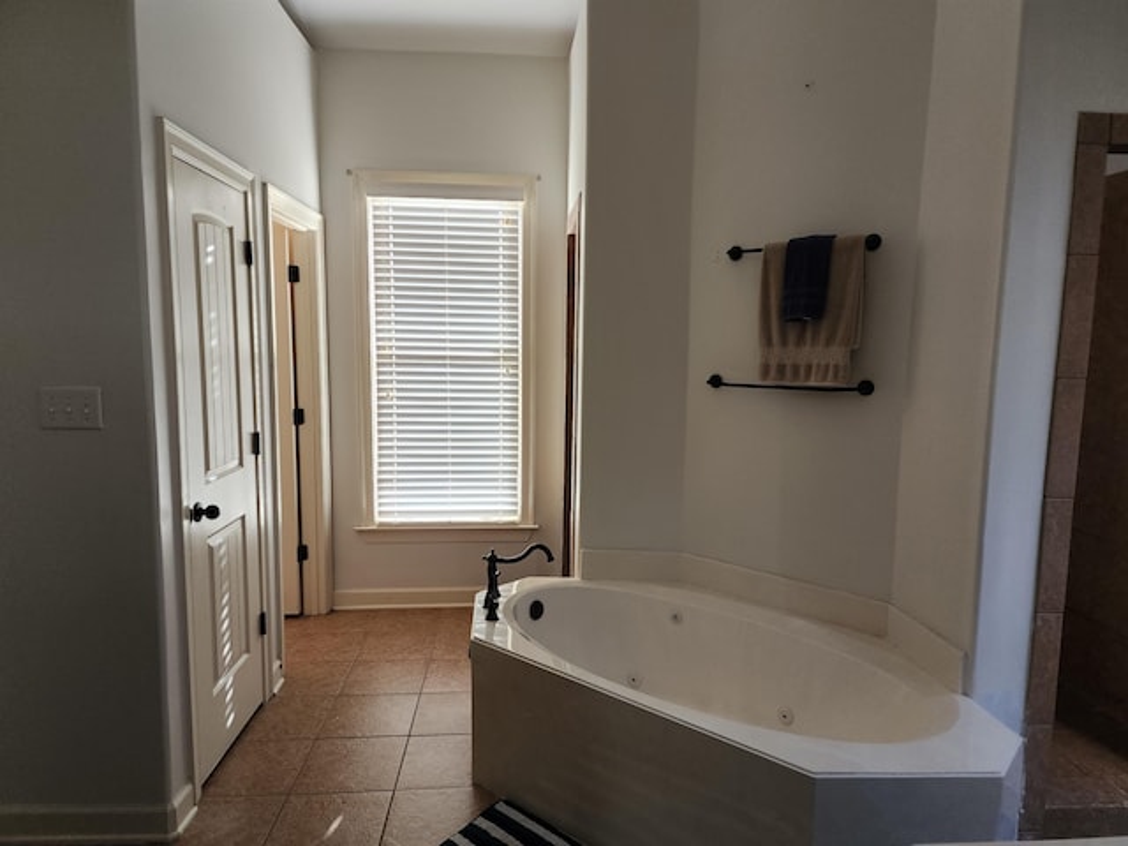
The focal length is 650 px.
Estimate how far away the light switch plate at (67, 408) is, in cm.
185.9
